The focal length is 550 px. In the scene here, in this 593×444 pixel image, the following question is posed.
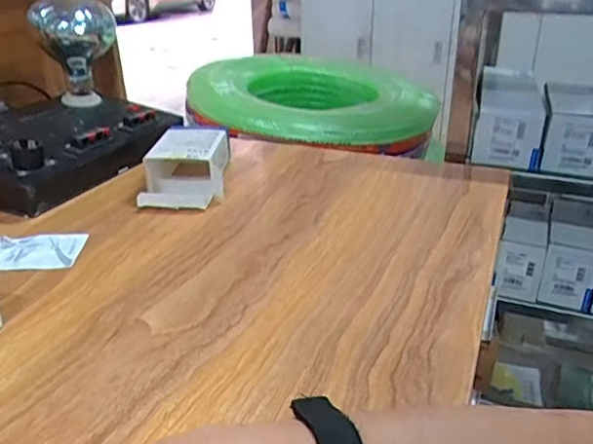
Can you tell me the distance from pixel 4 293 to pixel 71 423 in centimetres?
19.3

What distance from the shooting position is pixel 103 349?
42.9cm

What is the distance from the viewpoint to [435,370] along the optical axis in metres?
0.403

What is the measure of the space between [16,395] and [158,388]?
0.324ft

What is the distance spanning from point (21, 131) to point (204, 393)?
559 millimetres

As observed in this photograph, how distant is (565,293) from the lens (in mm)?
839

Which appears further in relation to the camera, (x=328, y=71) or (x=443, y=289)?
(x=328, y=71)

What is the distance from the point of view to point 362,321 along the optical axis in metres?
0.457

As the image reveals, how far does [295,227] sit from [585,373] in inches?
36.80

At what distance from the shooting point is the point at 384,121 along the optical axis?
3.590ft

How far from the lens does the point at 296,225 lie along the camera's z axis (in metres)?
0.611

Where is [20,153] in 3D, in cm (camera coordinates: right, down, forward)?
(-32.7, -8.2, 65.7)

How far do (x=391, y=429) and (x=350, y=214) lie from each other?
384 mm

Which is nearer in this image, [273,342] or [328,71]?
[273,342]

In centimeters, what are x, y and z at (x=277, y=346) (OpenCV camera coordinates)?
(-1.5, 9.6, 42.9)

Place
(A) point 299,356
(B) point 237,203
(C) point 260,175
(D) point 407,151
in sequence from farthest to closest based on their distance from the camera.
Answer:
(D) point 407,151 → (C) point 260,175 → (B) point 237,203 → (A) point 299,356

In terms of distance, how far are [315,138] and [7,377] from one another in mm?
689

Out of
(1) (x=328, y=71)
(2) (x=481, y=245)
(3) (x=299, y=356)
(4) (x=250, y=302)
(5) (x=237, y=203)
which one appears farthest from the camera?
(1) (x=328, y=71)

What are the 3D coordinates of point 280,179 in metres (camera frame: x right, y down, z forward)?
(-0.022, -0.057, 0.741)

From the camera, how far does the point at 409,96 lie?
1206 millimetres

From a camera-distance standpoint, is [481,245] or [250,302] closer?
[250,302]

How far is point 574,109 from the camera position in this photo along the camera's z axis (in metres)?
0.788

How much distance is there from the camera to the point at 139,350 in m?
0.426
